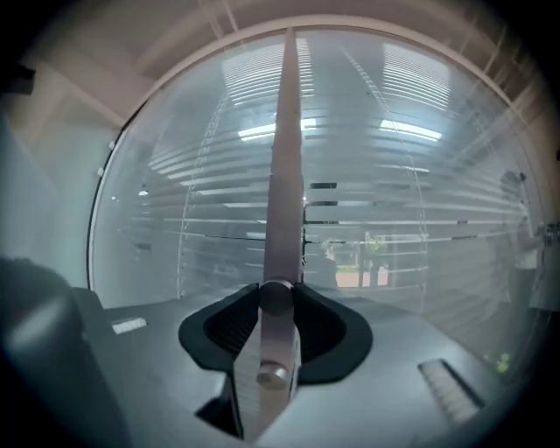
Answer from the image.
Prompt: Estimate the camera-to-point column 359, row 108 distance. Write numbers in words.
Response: Eighteen centimetres

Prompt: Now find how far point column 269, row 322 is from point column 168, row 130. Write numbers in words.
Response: Fifty-eight centimetres

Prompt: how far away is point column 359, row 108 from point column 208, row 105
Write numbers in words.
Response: Thirty-eight centimetres

